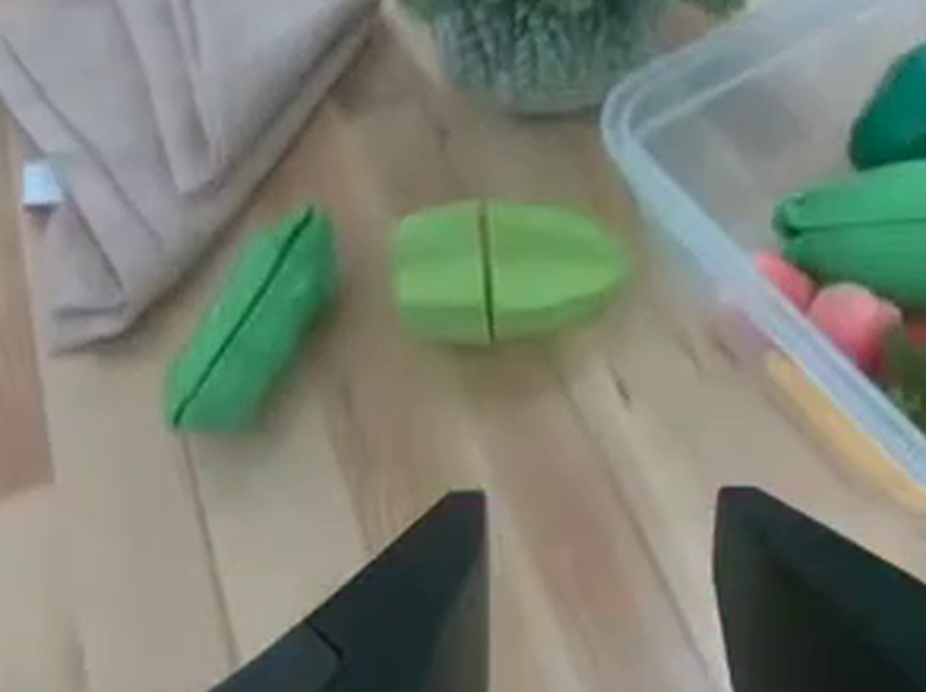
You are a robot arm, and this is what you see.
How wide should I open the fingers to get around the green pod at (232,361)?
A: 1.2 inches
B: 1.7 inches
A: 1.2 inches
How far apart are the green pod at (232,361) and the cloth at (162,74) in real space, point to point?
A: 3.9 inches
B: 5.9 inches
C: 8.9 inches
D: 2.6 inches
B: 5.9 inches
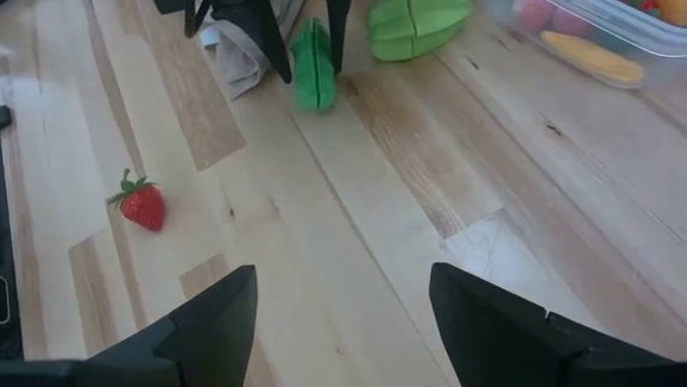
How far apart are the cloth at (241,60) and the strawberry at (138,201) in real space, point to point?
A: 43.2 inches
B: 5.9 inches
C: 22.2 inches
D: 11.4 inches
B: 5.9 inches
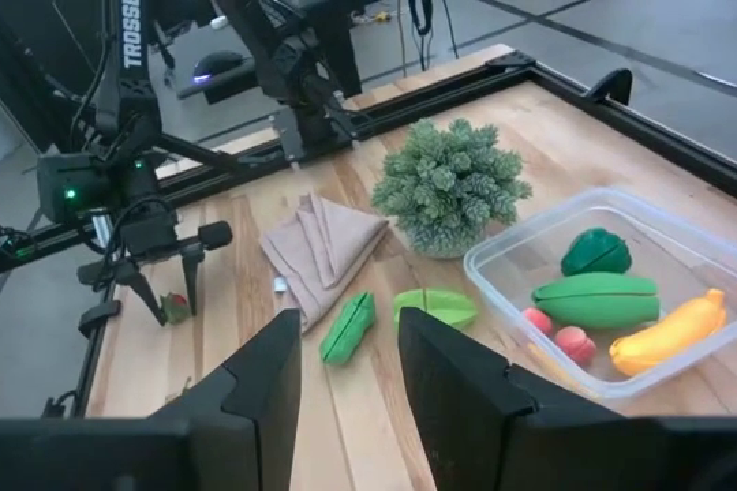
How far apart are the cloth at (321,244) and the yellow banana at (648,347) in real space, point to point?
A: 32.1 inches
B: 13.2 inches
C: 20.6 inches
B: 13.2 inches
